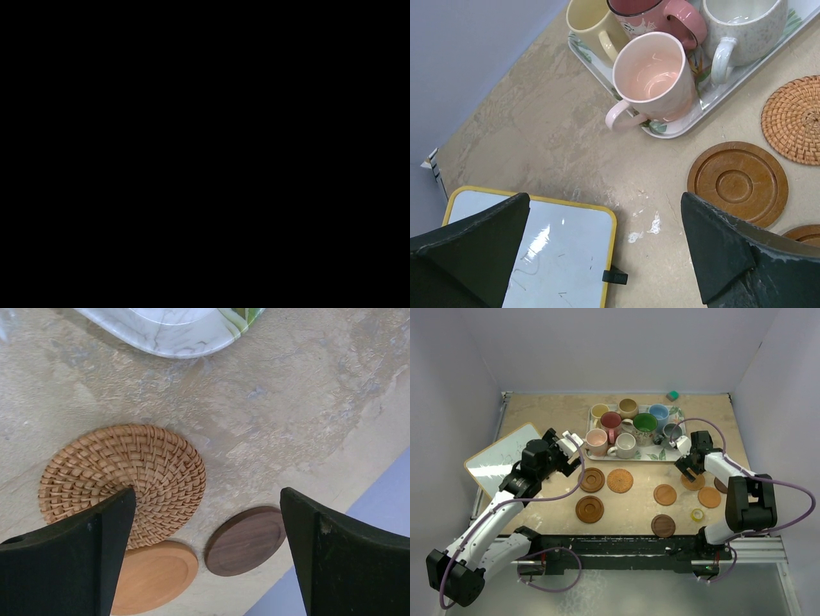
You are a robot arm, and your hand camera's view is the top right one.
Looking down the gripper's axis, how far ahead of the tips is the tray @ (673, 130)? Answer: 18.0 cm
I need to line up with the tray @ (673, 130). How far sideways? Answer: Right: 8.7 cm
